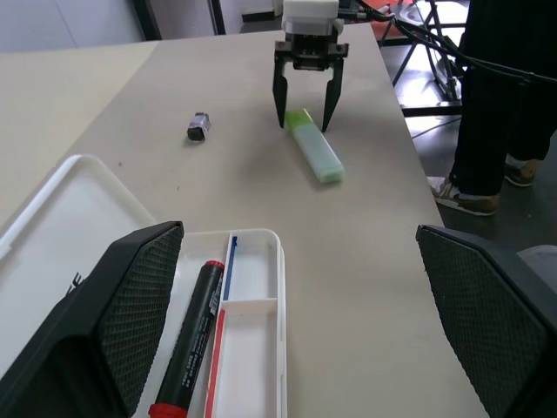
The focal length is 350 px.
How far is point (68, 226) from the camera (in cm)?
18.4
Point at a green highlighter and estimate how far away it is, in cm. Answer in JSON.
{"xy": [324, 161], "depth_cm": 31.5}
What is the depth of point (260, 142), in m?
0.366
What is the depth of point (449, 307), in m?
0.085
